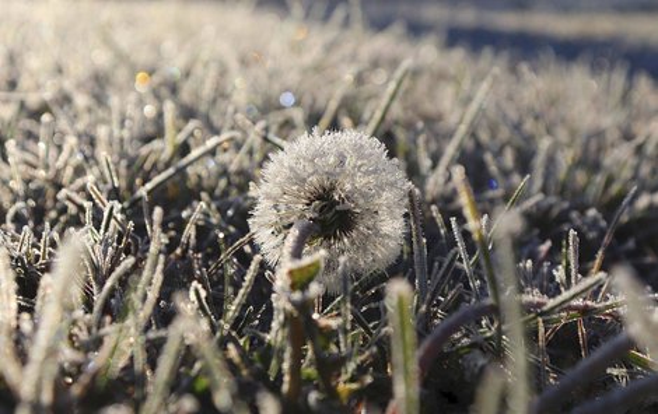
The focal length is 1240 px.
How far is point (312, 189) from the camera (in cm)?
30.6
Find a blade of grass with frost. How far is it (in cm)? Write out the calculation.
Location: (136, 304)
Endpoints: (115, 376), (161, 209)
Size in pixels = sqrt((161 - 115)^2 + (376 - 209)^2) = 173 px
True size: about 3.9 cm
Distance from the camera = focal length * true size / size in pixels = 1240 * 3.9 / 173 = 28.0 cm
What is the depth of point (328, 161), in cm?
30.5
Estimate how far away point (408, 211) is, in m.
0.315
